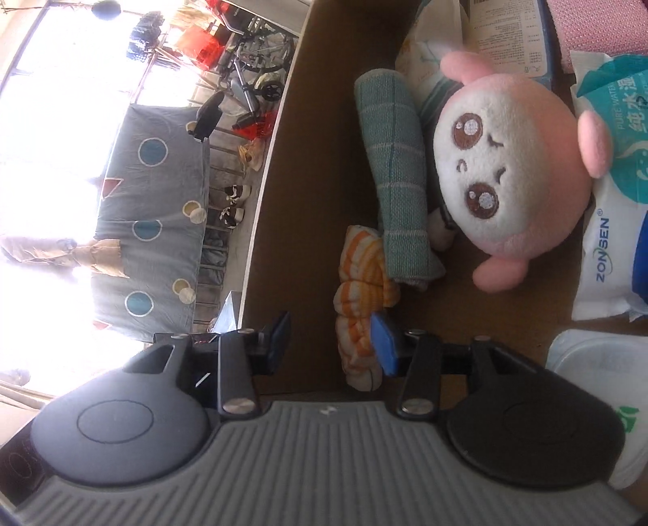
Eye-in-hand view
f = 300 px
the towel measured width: 3.9 cm.
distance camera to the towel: 20.4 cm.
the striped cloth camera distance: 21.8 cm.
